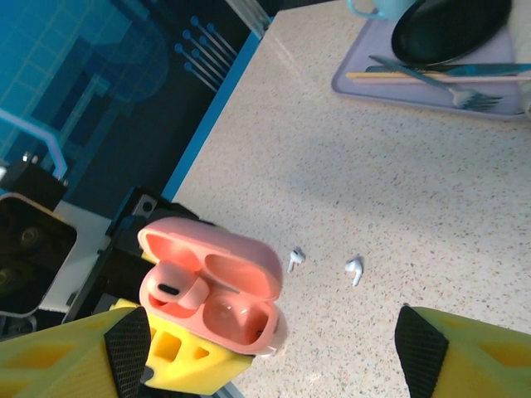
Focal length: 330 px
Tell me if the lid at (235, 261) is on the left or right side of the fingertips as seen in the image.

left

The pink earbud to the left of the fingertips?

yes

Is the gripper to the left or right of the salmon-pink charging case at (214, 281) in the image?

right

